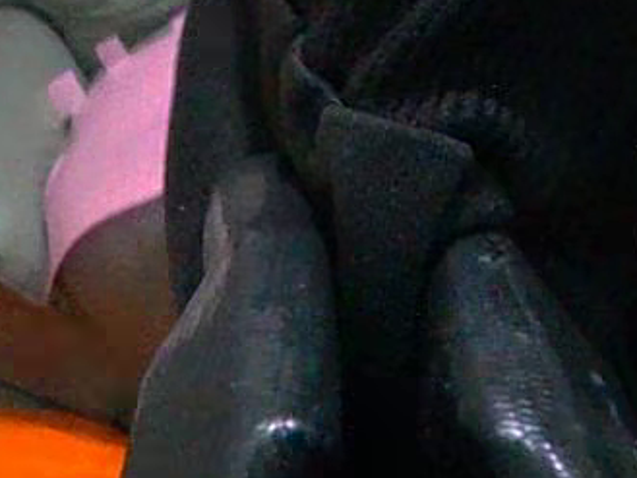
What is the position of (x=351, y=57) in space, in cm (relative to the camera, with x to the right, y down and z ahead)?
(0.3, -1.8, 7.5)

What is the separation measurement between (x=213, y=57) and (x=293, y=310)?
0.06m

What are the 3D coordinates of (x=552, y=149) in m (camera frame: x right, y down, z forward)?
(0.023, -0.009, 0.078)

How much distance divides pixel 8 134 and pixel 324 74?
91.7 cm

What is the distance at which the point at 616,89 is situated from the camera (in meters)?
0.08

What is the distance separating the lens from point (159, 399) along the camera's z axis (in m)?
0.06

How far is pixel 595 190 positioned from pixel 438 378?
3.1 centimetres

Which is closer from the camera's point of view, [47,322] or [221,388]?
[221,388]

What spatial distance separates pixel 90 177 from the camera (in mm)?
825

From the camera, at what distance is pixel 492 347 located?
6.4 centimetres

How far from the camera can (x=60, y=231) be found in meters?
0.79

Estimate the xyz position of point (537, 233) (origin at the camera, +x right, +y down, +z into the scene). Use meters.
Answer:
(0.022, -0.001, 0.081)

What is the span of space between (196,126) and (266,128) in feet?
0.07

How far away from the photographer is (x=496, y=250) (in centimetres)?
7.2

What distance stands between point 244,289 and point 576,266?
0.04 metres

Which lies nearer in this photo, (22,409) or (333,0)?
(333,0)

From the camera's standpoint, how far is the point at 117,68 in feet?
3.25

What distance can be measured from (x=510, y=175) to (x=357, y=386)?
25 mm

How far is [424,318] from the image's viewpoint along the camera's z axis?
71 mm

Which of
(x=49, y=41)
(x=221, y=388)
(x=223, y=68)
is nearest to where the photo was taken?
(x=221, y=388)

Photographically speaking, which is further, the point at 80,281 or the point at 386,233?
the point at 80,281

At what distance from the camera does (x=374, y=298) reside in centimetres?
7.2

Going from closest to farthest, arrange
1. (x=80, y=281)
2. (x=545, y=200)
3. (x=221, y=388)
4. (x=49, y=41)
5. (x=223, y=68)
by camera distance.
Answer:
(x=221, y=388) < (x=545, y=200) < (x=223, y=68) < (x=80, y=281) < (x=49, y=41)
